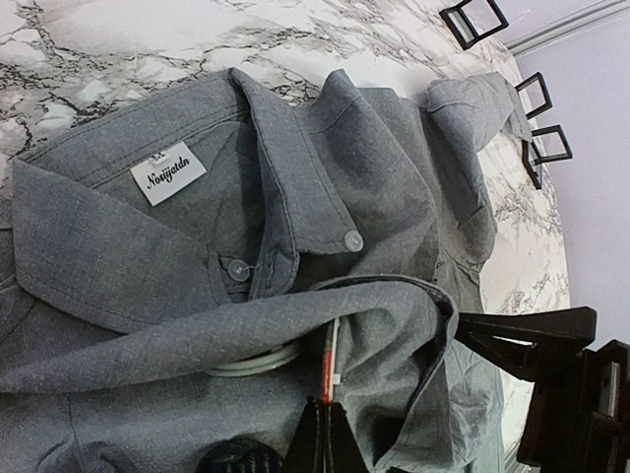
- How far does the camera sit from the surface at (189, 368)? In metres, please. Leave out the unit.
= 0.094
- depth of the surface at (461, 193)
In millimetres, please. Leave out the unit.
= 282
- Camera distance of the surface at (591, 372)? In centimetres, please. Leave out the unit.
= 12.5
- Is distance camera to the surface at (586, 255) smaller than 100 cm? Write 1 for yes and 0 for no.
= 1
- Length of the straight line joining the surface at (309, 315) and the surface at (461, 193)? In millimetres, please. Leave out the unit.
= 233
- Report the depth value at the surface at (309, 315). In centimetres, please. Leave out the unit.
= 10.1
